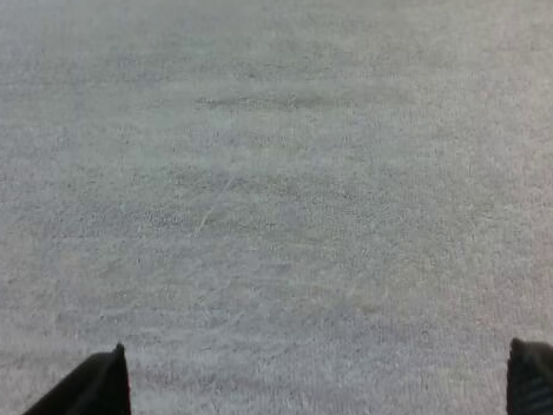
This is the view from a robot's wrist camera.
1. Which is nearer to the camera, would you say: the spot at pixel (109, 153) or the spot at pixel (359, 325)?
The spot at pixel (359, 325).
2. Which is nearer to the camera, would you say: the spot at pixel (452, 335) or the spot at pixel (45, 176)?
The spot at pixel (452, 335).
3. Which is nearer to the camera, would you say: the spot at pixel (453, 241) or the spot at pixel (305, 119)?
The spot at pixel (453, 241).
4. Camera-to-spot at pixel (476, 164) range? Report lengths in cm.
45.6 cm.
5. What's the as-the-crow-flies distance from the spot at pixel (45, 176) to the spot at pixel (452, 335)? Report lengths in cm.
29.9 cm.
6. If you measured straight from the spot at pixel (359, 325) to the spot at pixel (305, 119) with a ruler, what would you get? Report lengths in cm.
17.9 cm.
